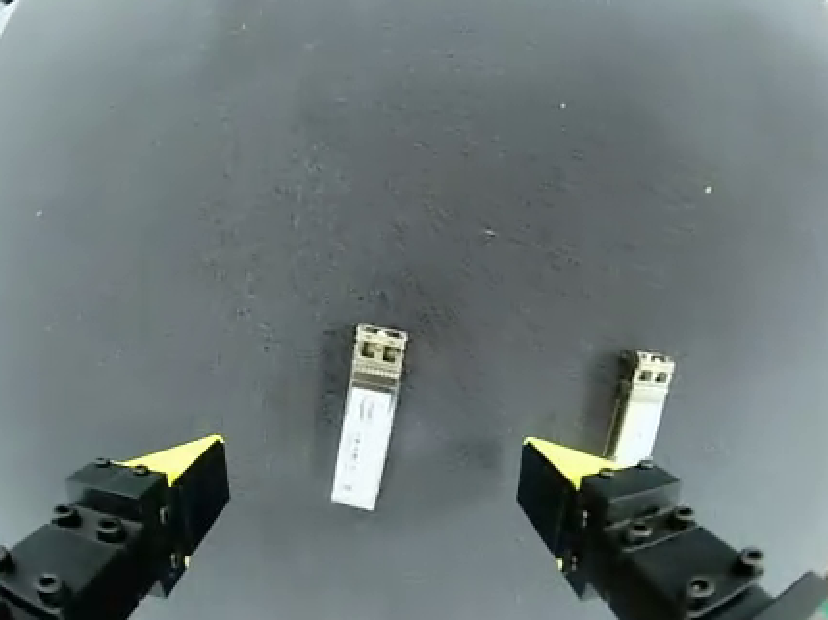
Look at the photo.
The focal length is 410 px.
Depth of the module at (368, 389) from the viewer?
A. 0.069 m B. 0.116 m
B
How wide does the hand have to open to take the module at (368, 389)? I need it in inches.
0.6 in
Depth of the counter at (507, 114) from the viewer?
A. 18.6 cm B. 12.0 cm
B
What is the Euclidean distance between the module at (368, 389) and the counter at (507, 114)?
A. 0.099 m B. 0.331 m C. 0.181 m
A
